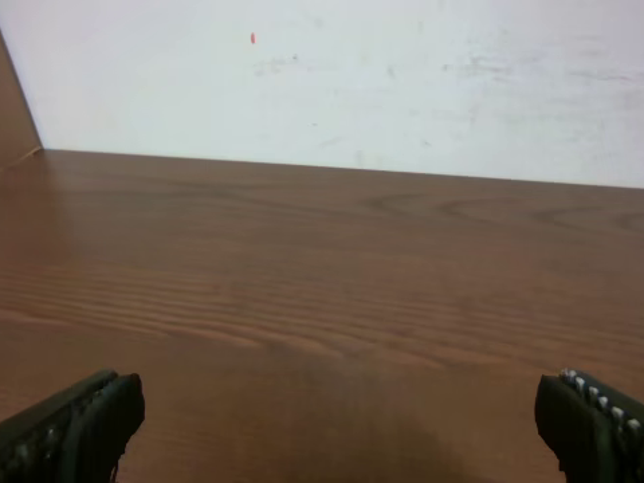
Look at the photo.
1. Looking at this photo, what's the depth of the wall at <448, 81> in centimeters? Round it.
54 centimeters
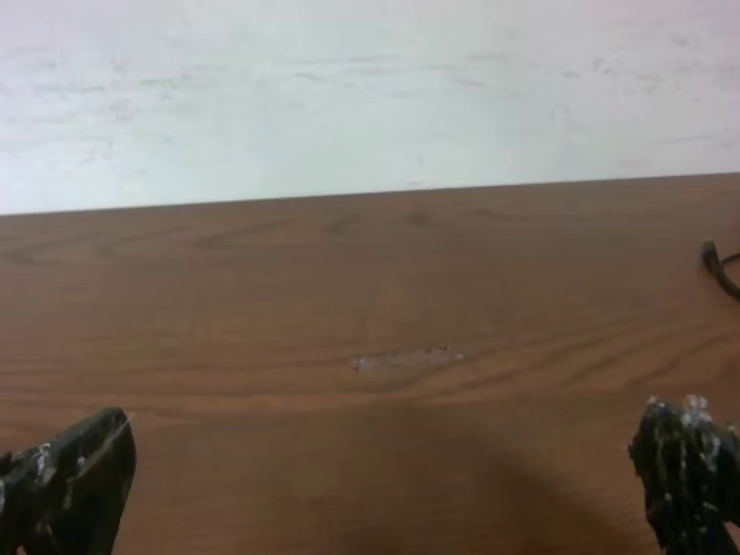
2. Looking at this photo, what's the depth of the surface at <657, 369> in centimeters? Round it.
34 centimeters
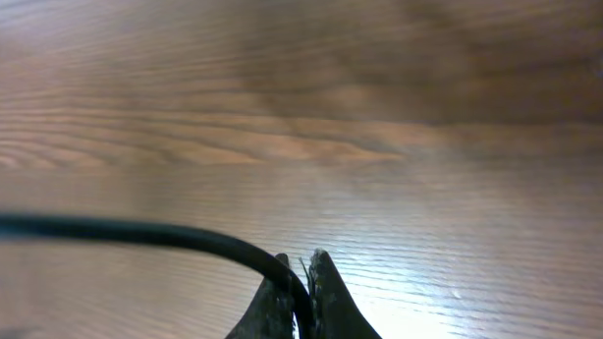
3. Looking at this photo, what's the depth of the surface at <416, 115> in centimeters? Round it.
20 centimeters
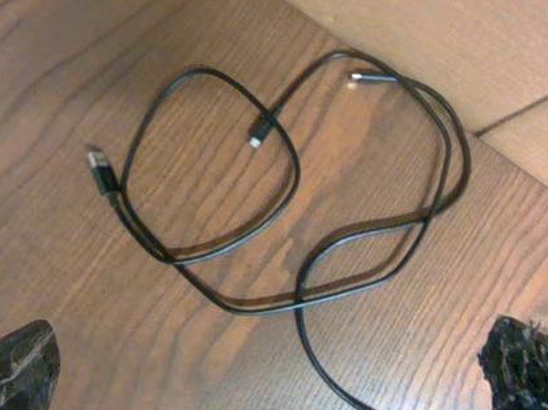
4. Looking at this photo, what's the depth of the plug at <101, 171> in centimeters? Round it.
31 centimeters
